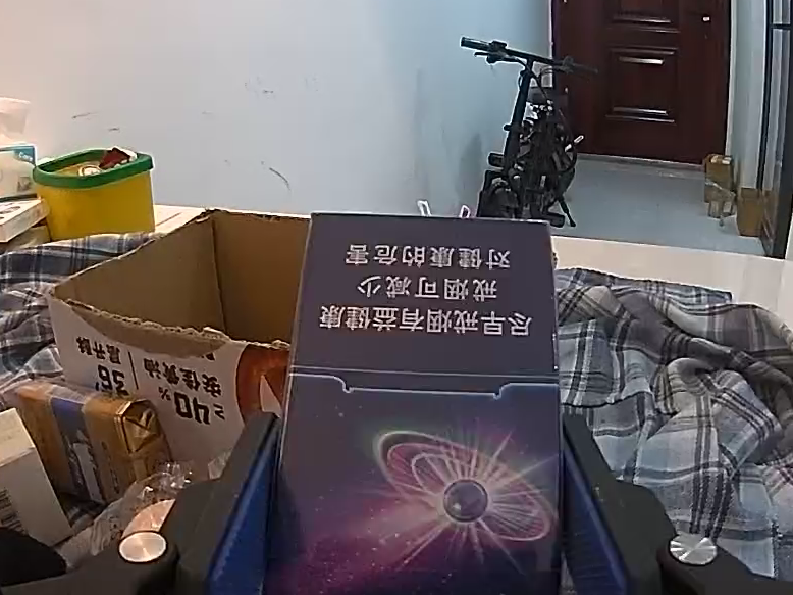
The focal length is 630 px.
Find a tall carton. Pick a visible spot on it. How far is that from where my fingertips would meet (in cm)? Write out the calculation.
Where the fingertips would meet: at (413, 440), depth ≈ 12.9 cm
Tall carton: at (417, 483), depth ≈ 10.1 cm
Ahead = object depth - fingertip depth = 10.1 - 12.9 = -2.8 cm
Right of the fingertips ≈ 0.0 cm
Down from the fingertips ≈ 0.0 cm
Total distance = √(ahead² + right² + down²) = √((-2.8)² + 0.0² + 0.0²) = 2.8 cm
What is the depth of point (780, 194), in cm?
230.3
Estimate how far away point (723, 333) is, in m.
0.338
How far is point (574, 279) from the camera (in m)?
0.488
